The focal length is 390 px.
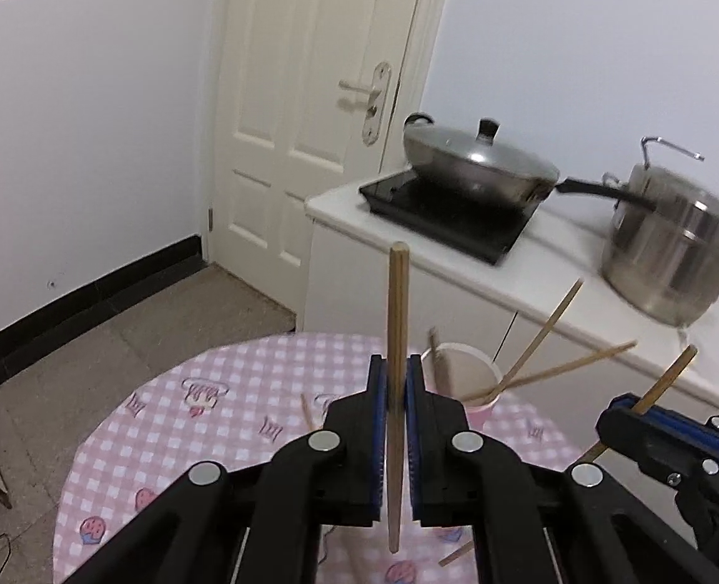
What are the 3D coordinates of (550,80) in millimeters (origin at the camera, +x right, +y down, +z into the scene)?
(452, -511, 749)

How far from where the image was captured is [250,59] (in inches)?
47.64

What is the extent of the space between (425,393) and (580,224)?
97.0cm

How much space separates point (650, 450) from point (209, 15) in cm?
178.8

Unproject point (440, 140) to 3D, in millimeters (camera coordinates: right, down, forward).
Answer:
(145, -275, 656)

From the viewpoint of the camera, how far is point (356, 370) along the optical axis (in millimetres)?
463

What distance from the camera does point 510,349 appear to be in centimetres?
56.9

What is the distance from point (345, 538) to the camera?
11.43 inches

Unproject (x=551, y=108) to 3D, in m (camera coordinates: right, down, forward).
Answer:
(0.460, -0.445, 0.781)

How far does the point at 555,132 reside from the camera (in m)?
0.801

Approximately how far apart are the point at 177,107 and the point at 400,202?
1.257 meters

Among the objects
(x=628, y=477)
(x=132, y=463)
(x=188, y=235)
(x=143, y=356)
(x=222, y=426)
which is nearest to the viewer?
(x=132, y=463)

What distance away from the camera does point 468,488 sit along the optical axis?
69mm

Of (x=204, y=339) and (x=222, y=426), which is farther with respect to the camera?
(x=204, y=339)

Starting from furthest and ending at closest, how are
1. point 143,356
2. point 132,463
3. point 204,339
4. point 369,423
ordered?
1. point 204,339
2. point 143,356
3. point 132,463
4. point 369,423

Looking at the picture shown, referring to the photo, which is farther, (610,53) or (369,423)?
(610,53)

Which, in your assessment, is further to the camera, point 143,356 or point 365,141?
point 143,356

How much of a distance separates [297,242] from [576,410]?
1.151 m

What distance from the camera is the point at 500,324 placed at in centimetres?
56.0

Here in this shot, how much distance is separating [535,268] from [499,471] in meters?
0.618

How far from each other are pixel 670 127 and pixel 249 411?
1012 millimetres

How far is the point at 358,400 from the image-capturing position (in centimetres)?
9.8

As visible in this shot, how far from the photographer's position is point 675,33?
0.509 metres
